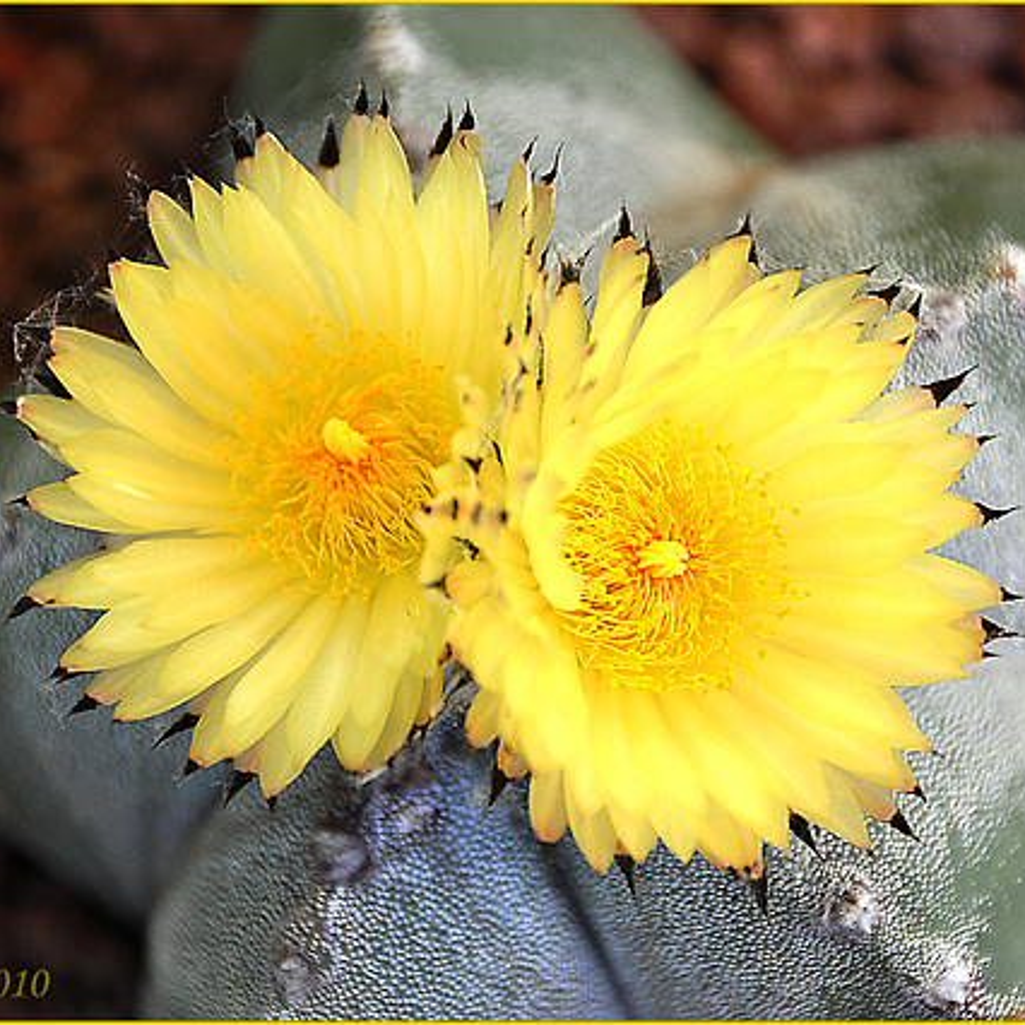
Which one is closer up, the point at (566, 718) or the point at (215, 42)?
The point at (566, 718).

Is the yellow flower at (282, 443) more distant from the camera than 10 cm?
Yes.

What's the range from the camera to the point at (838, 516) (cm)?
12.1 cm.

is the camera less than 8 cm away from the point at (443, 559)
No.

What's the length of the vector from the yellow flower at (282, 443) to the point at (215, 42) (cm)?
10.8 cm.

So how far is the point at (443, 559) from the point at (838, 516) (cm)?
2.7 cm.

